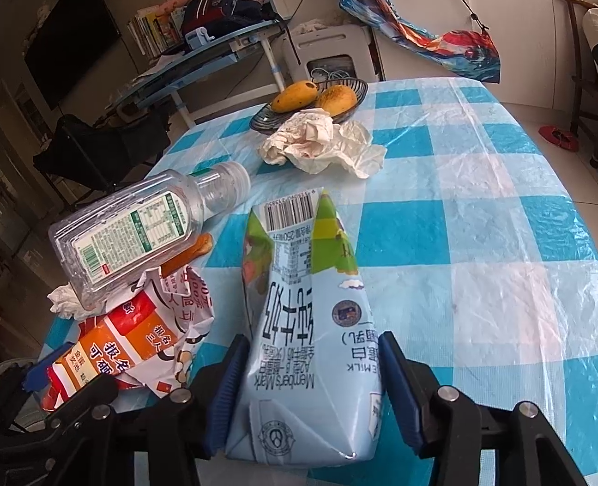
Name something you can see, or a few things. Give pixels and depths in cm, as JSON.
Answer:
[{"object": "light blue milk carton", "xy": [310, 312], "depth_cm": 10.1}, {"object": "checked tablecloth", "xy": [499, 238], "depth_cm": 13.1}, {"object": "wrapper", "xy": [129, 344], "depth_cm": 13.6}]

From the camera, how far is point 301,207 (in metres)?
0.147

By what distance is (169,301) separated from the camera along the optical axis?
0.154 m

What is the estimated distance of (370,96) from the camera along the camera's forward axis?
0.319 m

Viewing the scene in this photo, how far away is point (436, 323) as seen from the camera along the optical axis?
115 mm

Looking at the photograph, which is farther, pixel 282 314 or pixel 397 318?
pixel 397 318

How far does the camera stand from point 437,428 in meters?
0.058

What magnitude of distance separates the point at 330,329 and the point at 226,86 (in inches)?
62.75

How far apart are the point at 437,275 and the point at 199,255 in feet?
0.543

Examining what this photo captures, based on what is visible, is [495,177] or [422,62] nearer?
[495,177]

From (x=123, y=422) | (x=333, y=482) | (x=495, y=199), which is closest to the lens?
(x=123, y=422)

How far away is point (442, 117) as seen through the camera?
0.782ft

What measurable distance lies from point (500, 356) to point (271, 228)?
126 millimetres

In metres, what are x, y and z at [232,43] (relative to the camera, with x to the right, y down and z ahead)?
(-0.240, -0.712, 0.806)

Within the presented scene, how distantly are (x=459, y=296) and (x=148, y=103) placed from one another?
4.623 ft

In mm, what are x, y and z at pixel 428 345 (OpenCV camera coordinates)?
(57, 44, 109)

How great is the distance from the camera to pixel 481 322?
0.106 meters

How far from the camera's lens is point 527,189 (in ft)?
0.474
